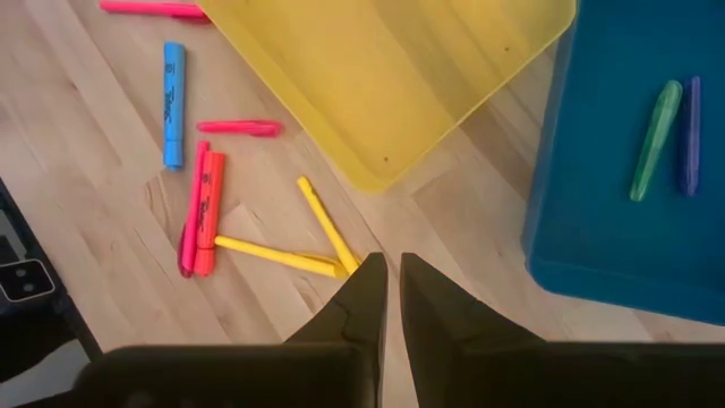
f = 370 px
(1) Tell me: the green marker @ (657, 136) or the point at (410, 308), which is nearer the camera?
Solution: the point at (410, 308)
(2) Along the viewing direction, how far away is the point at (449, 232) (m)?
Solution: about 0.315 m
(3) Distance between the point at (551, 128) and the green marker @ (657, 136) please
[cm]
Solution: about 8.6 cm
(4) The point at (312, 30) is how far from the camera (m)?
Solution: about 0.331 m
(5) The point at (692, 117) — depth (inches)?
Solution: about 10.4 in
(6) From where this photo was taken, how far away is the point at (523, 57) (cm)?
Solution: about 29.4 cm
